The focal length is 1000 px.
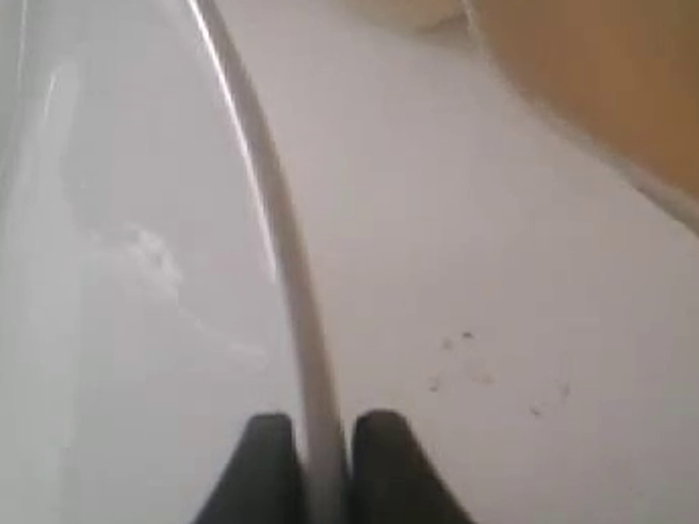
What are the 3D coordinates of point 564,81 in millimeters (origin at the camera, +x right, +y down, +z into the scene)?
(41, -35, 196)

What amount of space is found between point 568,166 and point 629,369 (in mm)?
73

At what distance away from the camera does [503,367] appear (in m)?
0.320

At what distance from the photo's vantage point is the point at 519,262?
331 mm

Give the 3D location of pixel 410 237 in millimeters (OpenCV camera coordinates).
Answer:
(22, -9, 356)

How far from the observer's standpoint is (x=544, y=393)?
0.310 metres

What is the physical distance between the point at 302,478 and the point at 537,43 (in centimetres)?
10.6

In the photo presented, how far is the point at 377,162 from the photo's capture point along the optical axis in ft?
1.233

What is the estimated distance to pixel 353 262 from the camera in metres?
0.365

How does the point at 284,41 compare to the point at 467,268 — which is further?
the point at 284,41

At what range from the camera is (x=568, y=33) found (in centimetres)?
19.6

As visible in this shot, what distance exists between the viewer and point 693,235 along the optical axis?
1.001ft

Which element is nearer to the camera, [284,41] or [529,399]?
[529,399]

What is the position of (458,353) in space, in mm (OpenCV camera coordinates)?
(36, 30, 330)

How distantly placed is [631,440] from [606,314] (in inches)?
1.56

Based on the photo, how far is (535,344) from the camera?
31.7 centimetres

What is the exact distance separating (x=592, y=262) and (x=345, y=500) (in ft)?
0.740

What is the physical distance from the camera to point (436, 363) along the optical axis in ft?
1.090

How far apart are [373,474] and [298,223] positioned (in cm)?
28.4

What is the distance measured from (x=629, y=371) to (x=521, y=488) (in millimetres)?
47
